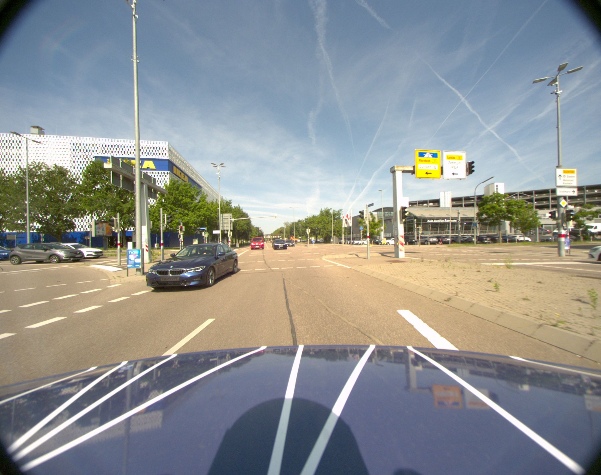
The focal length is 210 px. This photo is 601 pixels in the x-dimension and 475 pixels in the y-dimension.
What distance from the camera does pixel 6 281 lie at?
968 cm

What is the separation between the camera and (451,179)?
44.4ft

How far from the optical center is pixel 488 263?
442 inches

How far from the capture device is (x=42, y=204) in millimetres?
37990

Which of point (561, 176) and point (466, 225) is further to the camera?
point (466, 225)

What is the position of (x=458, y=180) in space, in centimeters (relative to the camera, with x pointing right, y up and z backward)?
(1017, 385, -1364)

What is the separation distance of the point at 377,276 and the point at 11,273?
20109 millimetres

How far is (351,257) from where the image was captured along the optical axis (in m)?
15.4

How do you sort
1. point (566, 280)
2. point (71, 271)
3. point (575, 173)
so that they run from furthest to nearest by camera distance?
point (575, 173), point (71, 271), point (566, 280)

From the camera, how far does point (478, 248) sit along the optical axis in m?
25.3

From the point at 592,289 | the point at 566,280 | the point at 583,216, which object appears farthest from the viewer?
the point at 583,216

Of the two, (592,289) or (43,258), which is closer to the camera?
(592,289)

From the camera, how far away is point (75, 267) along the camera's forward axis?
45.4ft

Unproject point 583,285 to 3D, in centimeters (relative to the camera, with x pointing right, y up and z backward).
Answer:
(715, -116, -534)

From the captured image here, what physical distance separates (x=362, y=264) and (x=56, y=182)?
193 feet

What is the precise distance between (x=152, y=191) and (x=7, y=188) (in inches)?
2024

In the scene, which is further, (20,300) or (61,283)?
(61,283)

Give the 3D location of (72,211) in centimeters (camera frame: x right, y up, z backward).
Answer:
(-4479, 547, -4123)

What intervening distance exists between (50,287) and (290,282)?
9484 millimetres

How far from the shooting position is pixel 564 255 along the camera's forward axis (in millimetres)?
15900

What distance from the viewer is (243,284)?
304 inches

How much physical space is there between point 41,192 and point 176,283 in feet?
187

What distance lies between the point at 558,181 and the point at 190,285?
23.0m
